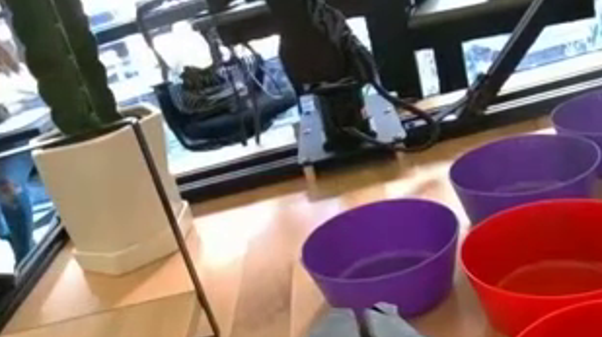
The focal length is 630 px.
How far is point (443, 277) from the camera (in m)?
0.44
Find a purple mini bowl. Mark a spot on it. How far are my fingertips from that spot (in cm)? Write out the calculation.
Where the fingertips would meet: pixel (358, 334), depth ≈ 11.0 cm
Purple mini bowl: pixel (378, 254), depth ≈ 52.3 cm
Ahead = object depth - fingertip depth = 52.3 - 11.0 = 41.3 cm
Right of the fingertips ≈ 5.5 cm
Down from the fingertips ≈ 0.6 cm
Total distance = √(ahead² + right² + down²) = √(41.3² + 5.5² + 0.6²) = 41.7 cm
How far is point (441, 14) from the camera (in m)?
1.07
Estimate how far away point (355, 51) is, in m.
0.68
